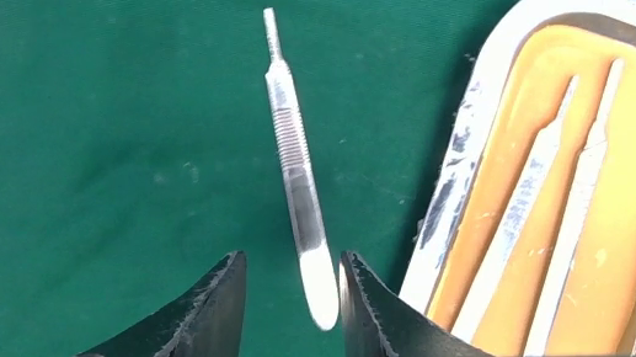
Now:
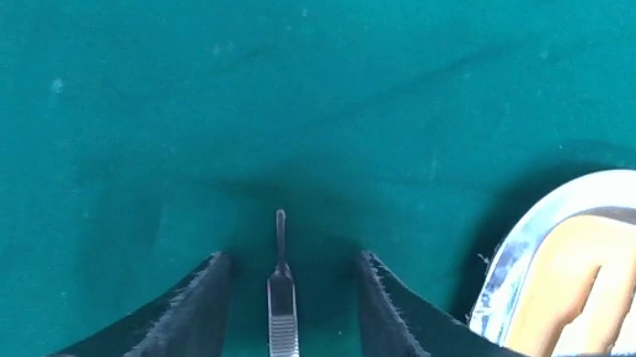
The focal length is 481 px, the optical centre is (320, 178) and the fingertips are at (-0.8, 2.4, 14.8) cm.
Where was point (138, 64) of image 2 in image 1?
out of view
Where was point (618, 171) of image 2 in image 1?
out of view
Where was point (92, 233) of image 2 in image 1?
[118, 38]
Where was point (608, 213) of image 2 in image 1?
[578, 21]
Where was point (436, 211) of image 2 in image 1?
[427, 21]
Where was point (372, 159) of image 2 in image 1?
out of view
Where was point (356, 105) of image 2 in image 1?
out of view
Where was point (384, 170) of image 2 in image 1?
out of view
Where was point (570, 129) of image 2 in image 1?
out of view
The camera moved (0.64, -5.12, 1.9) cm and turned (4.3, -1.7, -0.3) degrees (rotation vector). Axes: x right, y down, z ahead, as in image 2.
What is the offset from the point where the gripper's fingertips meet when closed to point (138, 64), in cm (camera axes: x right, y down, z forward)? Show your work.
Same point in image 1: out of view, so can't triangulate
Depth ≈ 13.9 cm
Right of the camera = (x - centre x) · depth / focal length = (138 - 320) · 13.9 / 481 = -5.3 cm
Down from the camera = (y - centre y) · depth / focal length = (64 - 178) · 13.9 / 481 = -3.3 cm
Offset = (right, down, depth) - fingertips = (-5.3, -3.3, 13.9) - (-0.8, 2.4, 14.8) = (-4.5, -5.7, -0.9) cm
Between the fingers? no
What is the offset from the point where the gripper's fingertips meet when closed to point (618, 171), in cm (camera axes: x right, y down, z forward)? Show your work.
Same point in image 1: out of view, so can't triangulate
Depth ≈ 13.6 cm
Right of the camera = (x - centre x) · depth / focal length = (618 - 320) · 13.6 / 481 = 8.4 cm
Down from the camera = (y - centre y) · depth / focal length = (171 - 178) · 13.6 / 481 = -0.2 cm
Offset = (right, down, depth) - fingertips = (8.4, -0.2, 13.6) - (-0.8, 2.4, 14.8) = (9.2, -2.6, -1.2) cm
Between the fingers? no
